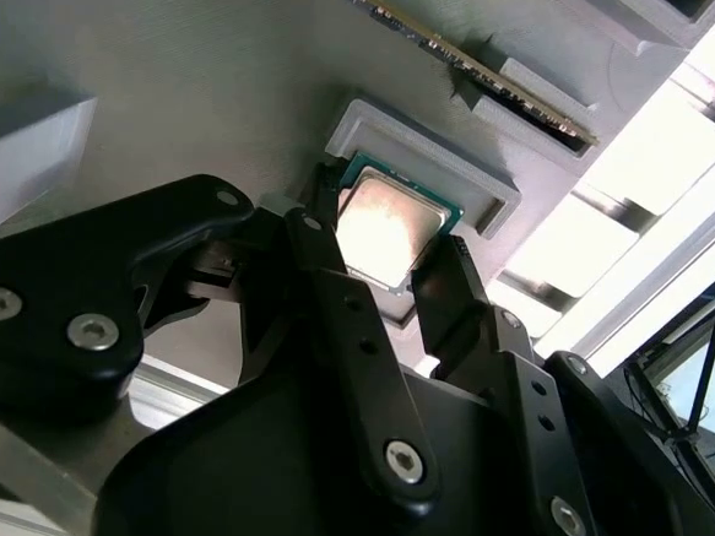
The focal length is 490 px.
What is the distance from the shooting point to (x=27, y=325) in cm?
6.2

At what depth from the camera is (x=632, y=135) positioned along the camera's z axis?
0.150 m

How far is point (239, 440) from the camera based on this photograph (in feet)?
0.212

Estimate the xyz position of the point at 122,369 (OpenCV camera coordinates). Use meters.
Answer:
(-0.031, 0.014, 0.064)

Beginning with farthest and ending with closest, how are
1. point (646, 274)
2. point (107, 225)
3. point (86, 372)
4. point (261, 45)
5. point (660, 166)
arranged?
point (646, 274) → point (660, 166) → point (261, 45) → point (107, 225) → point (86, 372)

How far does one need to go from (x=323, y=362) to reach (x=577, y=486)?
0.043 metres

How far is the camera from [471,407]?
0.287 ft

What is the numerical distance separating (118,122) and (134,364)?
108mm

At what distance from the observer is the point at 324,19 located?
0.423 ft

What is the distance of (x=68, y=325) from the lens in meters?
0.065

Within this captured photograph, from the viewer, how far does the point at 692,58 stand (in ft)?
0.452

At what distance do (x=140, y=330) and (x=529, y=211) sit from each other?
12.6 centimetres

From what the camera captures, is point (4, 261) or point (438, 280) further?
point (438, 280)

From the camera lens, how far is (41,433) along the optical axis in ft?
0.198

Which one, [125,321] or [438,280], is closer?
[125,321]

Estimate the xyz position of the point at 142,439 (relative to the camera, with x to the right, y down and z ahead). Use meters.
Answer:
(-0.028, 0.023, 0.064)

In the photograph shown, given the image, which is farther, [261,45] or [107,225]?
[261,45]

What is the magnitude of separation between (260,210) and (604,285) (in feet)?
0.435

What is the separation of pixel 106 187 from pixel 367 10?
0.101 metres

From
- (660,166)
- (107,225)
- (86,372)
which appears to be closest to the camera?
(86,372)

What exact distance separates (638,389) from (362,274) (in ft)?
3.797

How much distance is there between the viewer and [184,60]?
136 millimetres

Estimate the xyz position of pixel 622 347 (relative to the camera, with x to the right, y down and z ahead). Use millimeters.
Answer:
(106, 32, 195)
